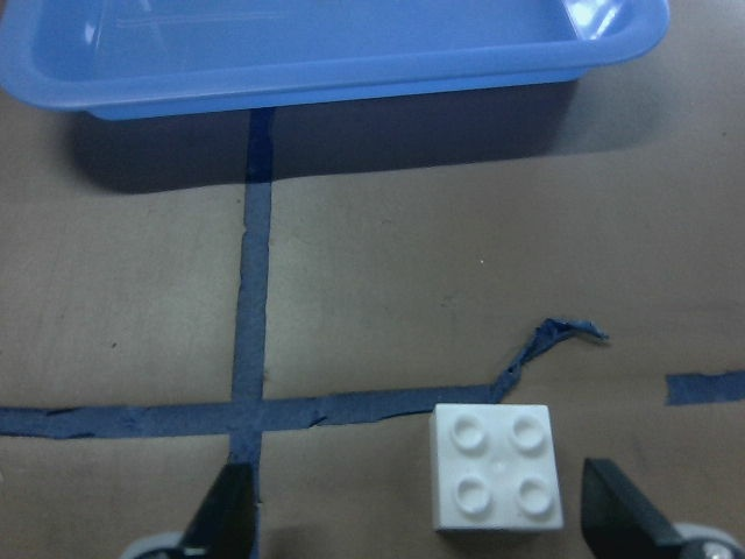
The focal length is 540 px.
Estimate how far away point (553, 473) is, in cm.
14.6
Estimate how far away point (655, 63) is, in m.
0.245
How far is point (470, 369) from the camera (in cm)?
17.9
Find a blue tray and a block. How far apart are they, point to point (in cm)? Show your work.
Blue tray: pixel (114, 58), depth ≈ 24.7 cm
Block: pixel (495, 482), depth ≈ 14.5 cm
Gap in the image plane ≈ 21.7 cm
Depth gap = 24.7 - 14.5 = 10.2 cm
Total distance = sqrt(gap in the image plane^2 + depth gap^2) = sqrt(21.7^2 + 10.2^2) = 24.0 cm
